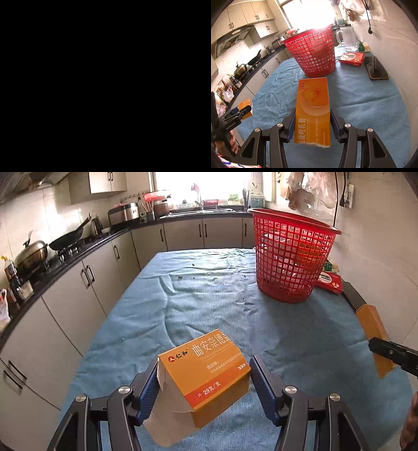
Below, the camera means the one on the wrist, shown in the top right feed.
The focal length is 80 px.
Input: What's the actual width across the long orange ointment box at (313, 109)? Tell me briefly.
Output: Something like 4.6 centimetres.
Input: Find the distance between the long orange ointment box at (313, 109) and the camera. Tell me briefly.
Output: 10.1 centimetres.
